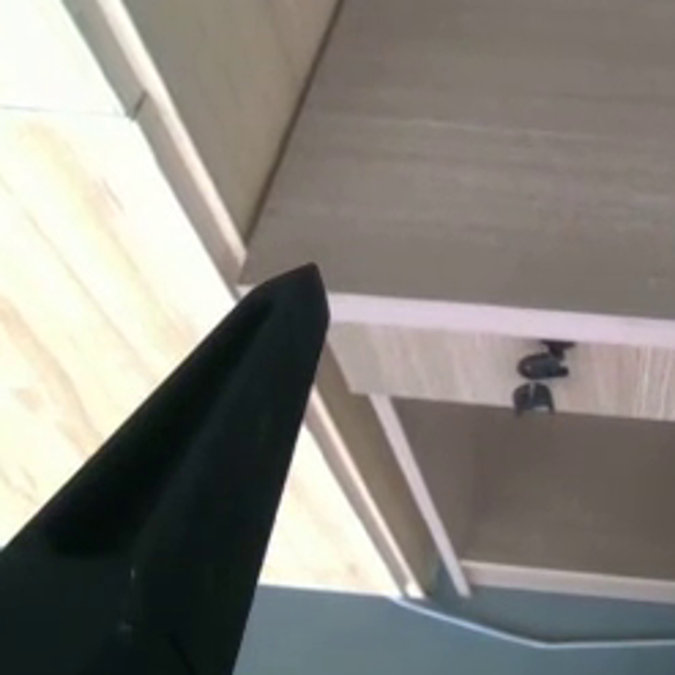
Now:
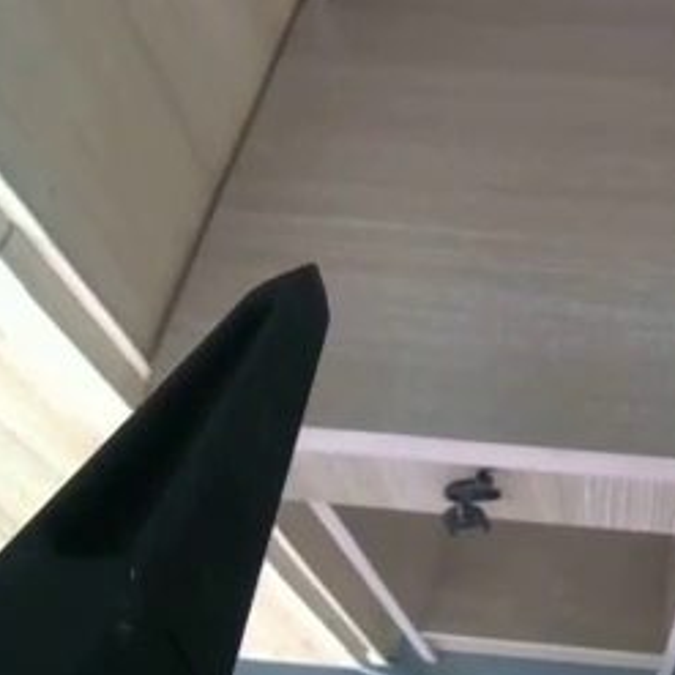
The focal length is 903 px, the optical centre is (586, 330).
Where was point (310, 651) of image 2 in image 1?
[354, 578]
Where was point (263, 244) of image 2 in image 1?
[346, 142]
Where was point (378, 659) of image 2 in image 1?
[416, 592]
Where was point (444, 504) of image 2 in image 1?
[513, 384]
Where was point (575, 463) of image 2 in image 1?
[643, 332]
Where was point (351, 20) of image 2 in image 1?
out of view
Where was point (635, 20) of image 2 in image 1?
out of view
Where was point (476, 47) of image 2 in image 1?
out of view
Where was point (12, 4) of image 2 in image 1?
out of view
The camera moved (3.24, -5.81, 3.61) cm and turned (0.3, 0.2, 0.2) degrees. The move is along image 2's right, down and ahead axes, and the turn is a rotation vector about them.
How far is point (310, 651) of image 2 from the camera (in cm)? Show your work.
Match in image 1: (354, 578)
Lens distortion: small
Corrected for the turn = (354, 578) rotated by (-0.3, -0.2, -0.2) degrees = (351, 584)
Disparity in y = 584 - 651 = -67 px
Pixels from centre = 584 - 330 = 254 px
Depth = (focal length × move down - pixels from centre × move ahead) / disparity = (903 × (-5.81) - 254 × 3.61) / (-67) = (-5246.43 - 916.94) / (-67) = -6163.37 / (-67) = 92.0 cm
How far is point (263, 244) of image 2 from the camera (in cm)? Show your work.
Match in image 1: (346, 142)
Lens distortion: small
Corrected for the turn = (346, 142) rotated by (-0.3, -0.2, -0.2) degrees = (342, 148)
Disparity in y = 148 - 244 = -96 px
Pixels from centre = 148 - 330 = -182 px
Depth = (focal length × move down - pixels from centre × move ahead) / disparity = (903 × (-5.81) - (-182) × 3.61) / (-96) = (-5246.43 - (-657.02)) / (-96) = -4589.41 / (-96) = 47.8 cm
